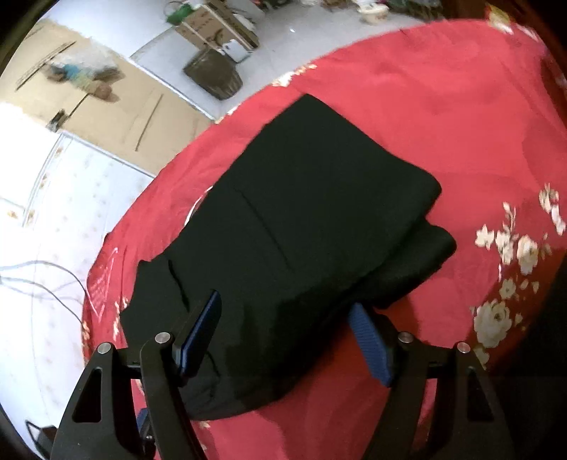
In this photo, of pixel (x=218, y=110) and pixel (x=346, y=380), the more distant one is pixel (x=218, y=110).
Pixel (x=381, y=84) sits 16.6 cm from the camera.
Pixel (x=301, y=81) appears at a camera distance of 24.7 cm.
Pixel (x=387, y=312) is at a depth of 12.3 cm.
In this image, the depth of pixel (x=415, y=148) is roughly 14.1 cm.
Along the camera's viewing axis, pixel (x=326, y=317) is 13.2 cm out.
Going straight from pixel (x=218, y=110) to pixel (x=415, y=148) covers 191.0 cm.
